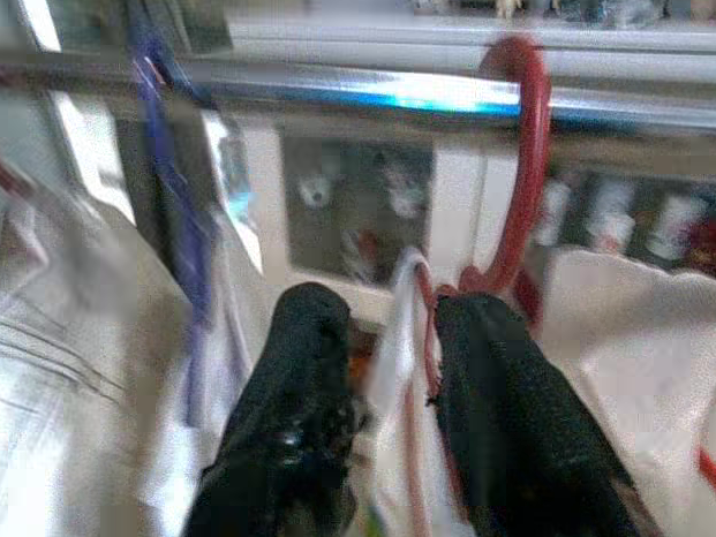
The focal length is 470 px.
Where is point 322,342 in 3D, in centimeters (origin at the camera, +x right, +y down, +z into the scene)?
(-0.6, 1.3, 8.0)

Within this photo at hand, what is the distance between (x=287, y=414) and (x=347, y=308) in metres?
0.036

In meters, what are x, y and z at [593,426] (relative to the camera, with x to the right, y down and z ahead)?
(0.033, 0.022, 0.065)

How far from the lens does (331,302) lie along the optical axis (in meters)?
0.094

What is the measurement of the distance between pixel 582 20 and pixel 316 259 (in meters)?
0.565

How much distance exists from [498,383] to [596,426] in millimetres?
14

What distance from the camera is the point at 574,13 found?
527 millimetres

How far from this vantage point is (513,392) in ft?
0.222

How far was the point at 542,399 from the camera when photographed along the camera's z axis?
0.065 metres

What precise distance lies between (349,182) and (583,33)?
17.09 inches

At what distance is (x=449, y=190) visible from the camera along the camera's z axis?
0.636 m

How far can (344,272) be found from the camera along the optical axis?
0.884 m

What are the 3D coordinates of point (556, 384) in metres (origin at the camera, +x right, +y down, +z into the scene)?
(0.029, 0.017, 0.069)

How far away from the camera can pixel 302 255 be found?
895 millimetres

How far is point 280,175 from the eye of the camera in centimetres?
80.5

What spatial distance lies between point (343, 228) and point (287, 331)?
0.791 meters

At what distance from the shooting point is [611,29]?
48.8 cm
